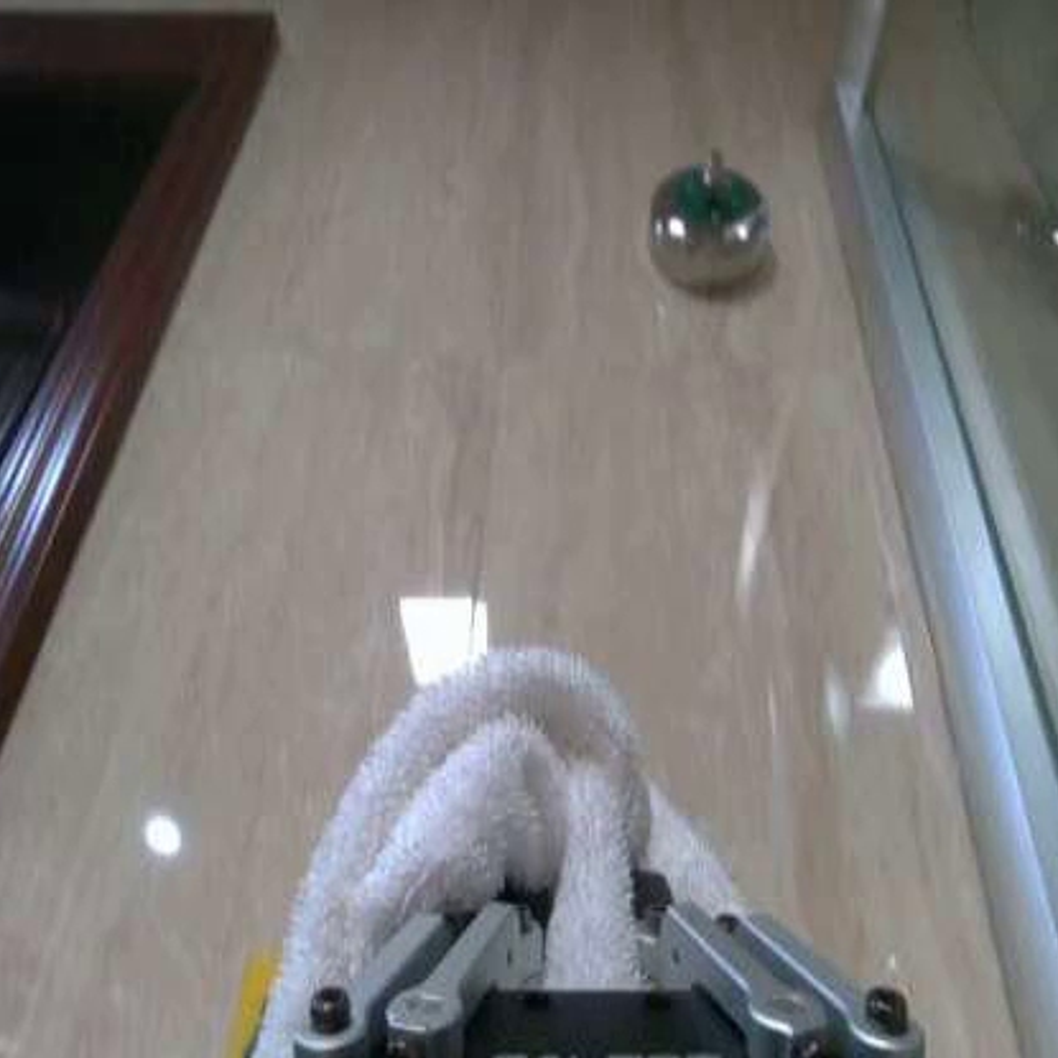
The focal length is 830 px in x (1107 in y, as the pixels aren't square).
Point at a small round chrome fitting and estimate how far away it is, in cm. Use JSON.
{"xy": [712, 228], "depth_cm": 63.4}
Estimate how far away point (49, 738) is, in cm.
45.7
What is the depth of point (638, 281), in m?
0.639
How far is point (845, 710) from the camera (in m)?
0.450
